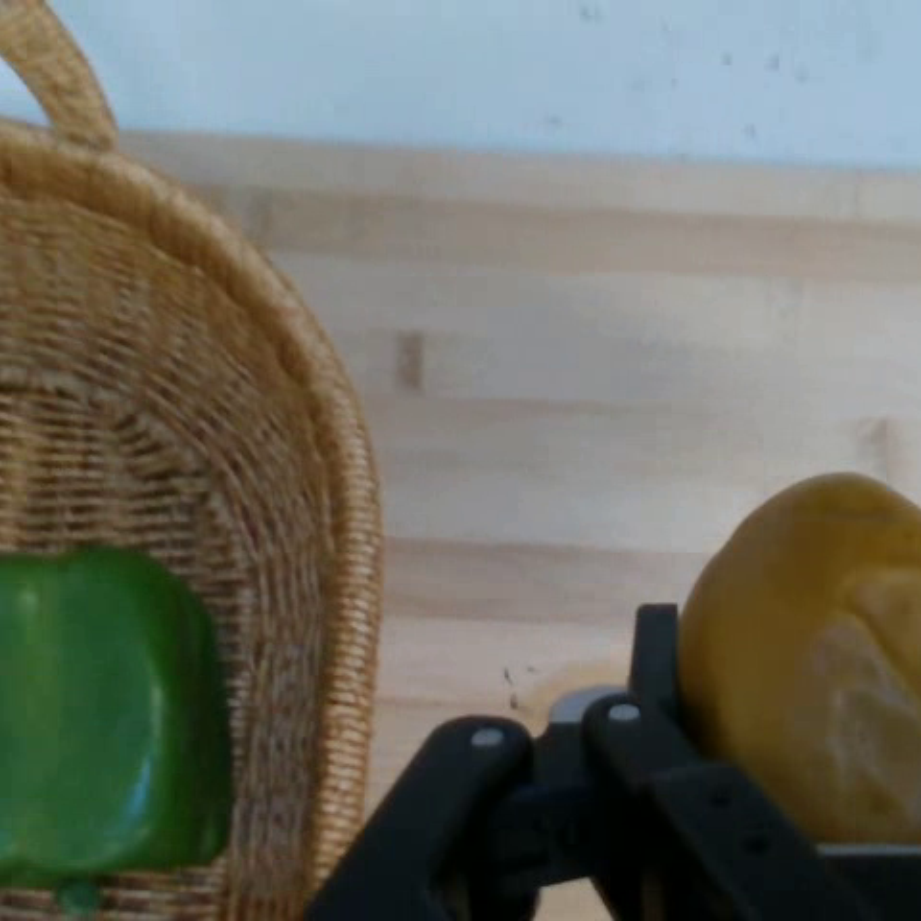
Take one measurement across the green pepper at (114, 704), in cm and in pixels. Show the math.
True size: about 7.8 cm
Edges: (114, 547), (114, 873)
Size in pixels = 873 - 547 = 326 px
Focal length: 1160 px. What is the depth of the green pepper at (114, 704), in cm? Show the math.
Depth = focal length * true size / size in pixels = 1160 * 7.8 / 326 = 27.8 cm
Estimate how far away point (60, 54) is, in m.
0.29
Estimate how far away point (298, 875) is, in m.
0.31
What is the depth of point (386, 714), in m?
0.34
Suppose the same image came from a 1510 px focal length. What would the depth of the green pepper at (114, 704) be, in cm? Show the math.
Depth = focal length * true size / size in pixels = 1510 * 7.8 / 326 = 36.1 cm
